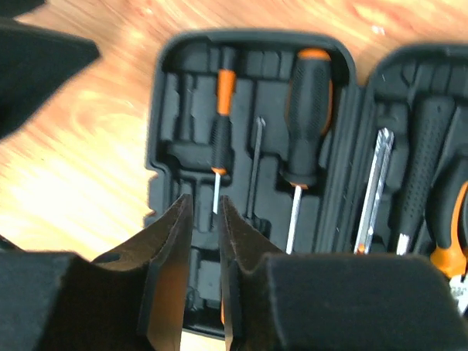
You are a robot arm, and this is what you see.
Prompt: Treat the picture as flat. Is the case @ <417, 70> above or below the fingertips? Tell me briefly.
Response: The case @ <417, 70> appears above the fingertips in the picture.

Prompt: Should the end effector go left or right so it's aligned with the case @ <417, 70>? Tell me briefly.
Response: For the case @ <417, 70>, it's right.

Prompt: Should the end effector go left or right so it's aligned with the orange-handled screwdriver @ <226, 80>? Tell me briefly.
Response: For the orange-handled screwdriver @ <226, 80>, it's right.

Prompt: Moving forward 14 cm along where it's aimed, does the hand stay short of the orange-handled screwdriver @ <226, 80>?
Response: No

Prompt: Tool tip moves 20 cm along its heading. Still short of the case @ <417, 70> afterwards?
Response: No

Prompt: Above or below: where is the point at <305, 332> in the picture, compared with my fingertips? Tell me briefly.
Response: The point at <305, 332> appears below the fingertips in the picture.

